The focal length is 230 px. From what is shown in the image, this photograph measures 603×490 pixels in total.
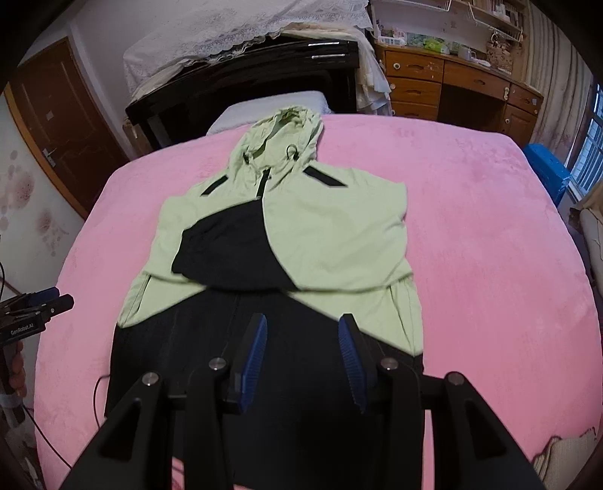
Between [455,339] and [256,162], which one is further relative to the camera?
[256,162]

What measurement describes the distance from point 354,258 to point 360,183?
18.0 centimetres

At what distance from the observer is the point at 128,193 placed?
0.65 metres

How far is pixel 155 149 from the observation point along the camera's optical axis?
134.0 cm

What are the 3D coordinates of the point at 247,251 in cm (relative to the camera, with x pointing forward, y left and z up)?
(39.7, 9.7, 1.1)

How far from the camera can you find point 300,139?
1.637 ft

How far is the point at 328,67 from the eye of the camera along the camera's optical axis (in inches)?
33.43

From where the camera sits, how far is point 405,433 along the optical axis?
4.4 cm

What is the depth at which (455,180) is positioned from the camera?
1.383ft

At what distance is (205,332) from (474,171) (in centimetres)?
68.7

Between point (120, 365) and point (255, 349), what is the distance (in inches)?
18.16

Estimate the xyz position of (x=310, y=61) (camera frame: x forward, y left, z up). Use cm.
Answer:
(83.7, -3.6, 97.9)

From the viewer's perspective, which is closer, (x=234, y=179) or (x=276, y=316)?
(x=276, y=316)

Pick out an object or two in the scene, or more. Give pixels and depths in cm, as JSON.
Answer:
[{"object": "dark headboard", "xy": [245, 71], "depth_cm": 90.3}]

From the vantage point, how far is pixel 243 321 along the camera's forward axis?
0.34 metres

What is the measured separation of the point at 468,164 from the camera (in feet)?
1.46

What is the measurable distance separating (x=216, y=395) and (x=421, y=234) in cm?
38.9

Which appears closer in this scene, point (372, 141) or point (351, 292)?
point (351, 292)
